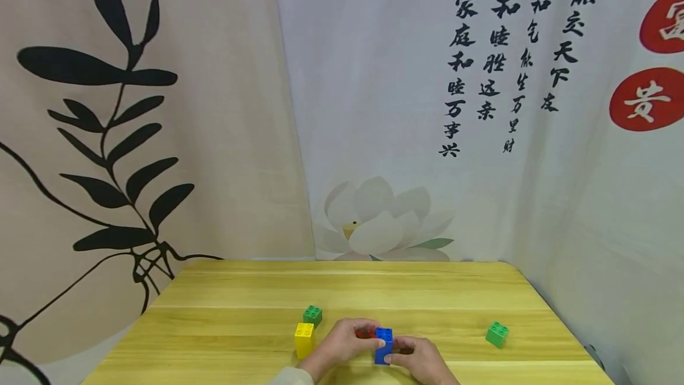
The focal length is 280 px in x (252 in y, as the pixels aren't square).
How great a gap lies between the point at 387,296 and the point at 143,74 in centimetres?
78.5

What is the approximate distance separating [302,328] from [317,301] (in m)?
0.177

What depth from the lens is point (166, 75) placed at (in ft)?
1.940

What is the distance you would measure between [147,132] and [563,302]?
1054mm

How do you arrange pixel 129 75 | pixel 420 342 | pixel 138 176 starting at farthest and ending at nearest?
1. pixel 138 176
2. pixel 129 75
3. pixel 420 342

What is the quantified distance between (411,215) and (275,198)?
0.373 metres

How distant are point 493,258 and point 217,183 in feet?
2.732

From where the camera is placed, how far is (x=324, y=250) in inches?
33.08

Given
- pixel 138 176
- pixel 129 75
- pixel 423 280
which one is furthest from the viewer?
pixel 423 280

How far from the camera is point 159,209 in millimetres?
720

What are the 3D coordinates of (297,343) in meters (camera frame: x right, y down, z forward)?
(-0.084, 0.321, 0.544)

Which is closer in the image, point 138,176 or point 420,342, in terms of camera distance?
point 420,342

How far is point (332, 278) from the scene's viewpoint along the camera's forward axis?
79.1cm

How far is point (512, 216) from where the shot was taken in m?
0.767

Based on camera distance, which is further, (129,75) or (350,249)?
(350,249)

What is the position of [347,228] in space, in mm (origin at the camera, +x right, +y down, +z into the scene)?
(16, 112, 800)

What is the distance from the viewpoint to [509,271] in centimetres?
80.5

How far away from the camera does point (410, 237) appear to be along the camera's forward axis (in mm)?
810

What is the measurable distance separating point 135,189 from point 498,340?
2.912ft

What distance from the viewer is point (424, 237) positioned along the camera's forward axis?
815mm

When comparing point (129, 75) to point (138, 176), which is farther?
point (138, 176)

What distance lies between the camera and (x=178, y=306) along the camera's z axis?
69.8cm

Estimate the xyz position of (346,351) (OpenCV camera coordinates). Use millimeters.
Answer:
(9, 300, 478)
